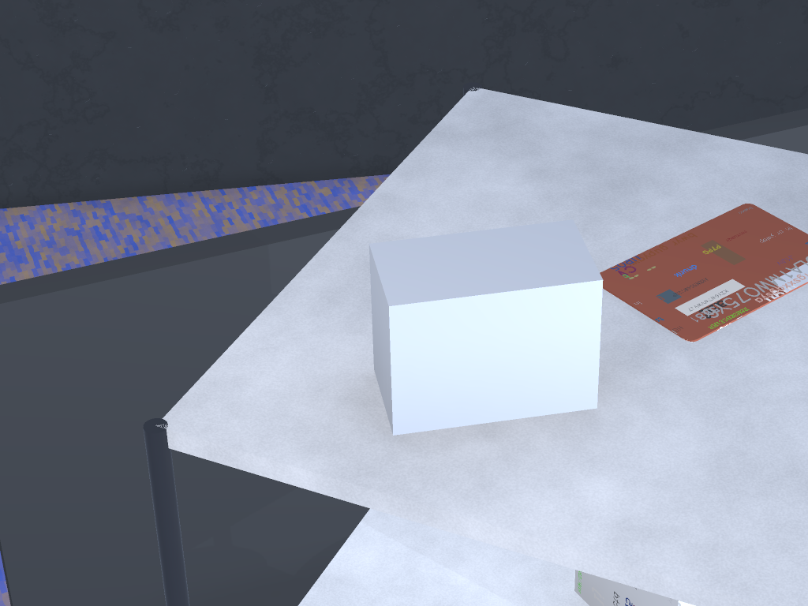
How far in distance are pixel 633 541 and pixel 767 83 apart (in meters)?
2.957

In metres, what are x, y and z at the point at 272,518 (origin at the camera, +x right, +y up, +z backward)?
(-0.088, -0.143, -1.243)

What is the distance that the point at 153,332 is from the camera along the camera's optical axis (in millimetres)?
1128

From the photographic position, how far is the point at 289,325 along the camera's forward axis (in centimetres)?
68.2

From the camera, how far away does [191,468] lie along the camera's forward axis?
3.920 feet

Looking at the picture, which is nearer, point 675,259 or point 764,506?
point 764,506

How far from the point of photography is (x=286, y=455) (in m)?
0.620

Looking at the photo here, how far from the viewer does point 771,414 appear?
2.074 ft

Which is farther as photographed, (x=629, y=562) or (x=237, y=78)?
(x=237, y=78)

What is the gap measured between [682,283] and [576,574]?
0.496ft

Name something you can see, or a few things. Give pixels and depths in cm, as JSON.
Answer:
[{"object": "block", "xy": [485, 326], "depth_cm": 60.9}]

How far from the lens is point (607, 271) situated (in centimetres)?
70.5

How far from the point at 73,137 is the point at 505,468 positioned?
2.787 m

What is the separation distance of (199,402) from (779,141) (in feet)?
2.234

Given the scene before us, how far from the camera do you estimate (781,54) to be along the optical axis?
340.7cm

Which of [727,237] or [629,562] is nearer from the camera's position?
[629,562]

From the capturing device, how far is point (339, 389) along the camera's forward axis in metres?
0.649

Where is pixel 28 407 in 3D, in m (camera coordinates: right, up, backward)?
(-0.227, -0.063, -1.124)
